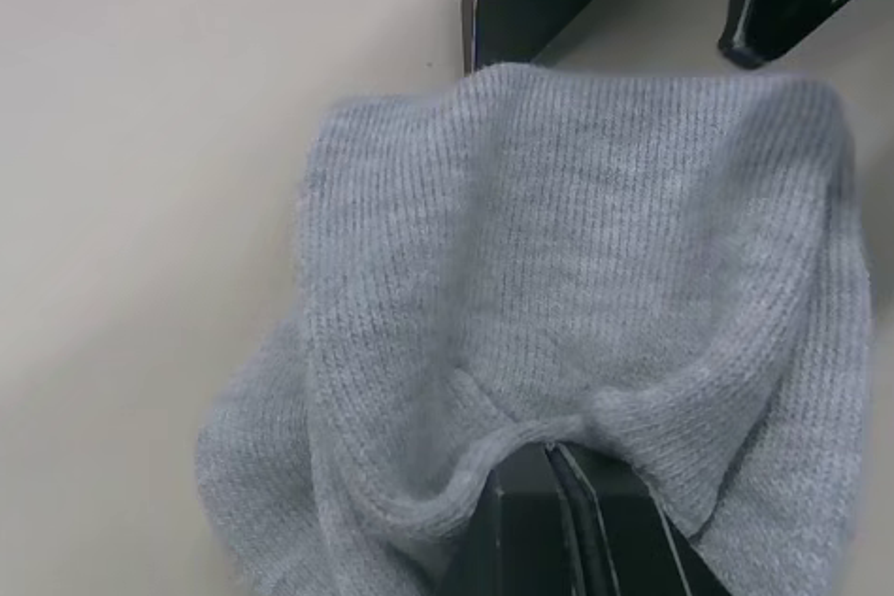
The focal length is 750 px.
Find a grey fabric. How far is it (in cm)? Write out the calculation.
Location: (613, 266)
Endpoints: (201, 438), (866, 351)
Size in pixels = √((866 - 201)² + (438 - 351)²) = 671 px
Physical size ≈ 9.0 cm
Depth = focal length × physical size / size in pixels = 750 × 9.0 / 671 = 10.1 cm
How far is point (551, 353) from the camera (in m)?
0.103
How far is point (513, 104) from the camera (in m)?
0.113
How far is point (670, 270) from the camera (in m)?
0.104
